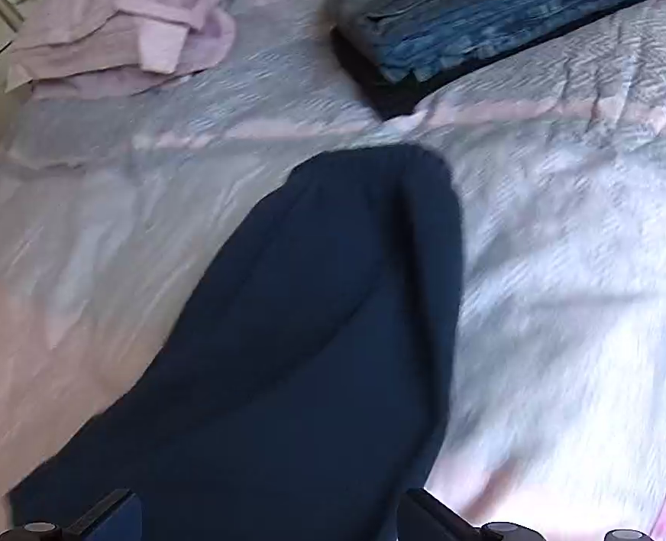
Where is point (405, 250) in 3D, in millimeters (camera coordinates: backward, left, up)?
(-297, -38, 11)

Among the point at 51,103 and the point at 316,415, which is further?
the point at 51,103

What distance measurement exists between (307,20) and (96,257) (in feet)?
1.303

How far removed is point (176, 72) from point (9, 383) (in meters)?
0.477

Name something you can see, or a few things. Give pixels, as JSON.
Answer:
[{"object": "trousers", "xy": [326, 330]}]

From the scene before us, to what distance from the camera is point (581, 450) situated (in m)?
0.215

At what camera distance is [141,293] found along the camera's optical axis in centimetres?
43.7

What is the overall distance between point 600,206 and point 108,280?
40.5cm

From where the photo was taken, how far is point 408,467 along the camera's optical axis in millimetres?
225

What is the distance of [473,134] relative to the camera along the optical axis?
1.225 feet

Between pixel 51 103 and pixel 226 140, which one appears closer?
pixel 226 140

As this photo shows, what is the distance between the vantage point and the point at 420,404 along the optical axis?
0.797 feet

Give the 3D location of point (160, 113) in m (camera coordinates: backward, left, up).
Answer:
(-0.705, 0.221, 0.214)

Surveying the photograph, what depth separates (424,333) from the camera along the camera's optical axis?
263 millimetres

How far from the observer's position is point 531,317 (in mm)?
261

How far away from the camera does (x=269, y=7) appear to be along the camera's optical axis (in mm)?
737

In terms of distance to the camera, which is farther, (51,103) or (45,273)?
(51,103)

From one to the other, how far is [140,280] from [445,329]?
0.290 m
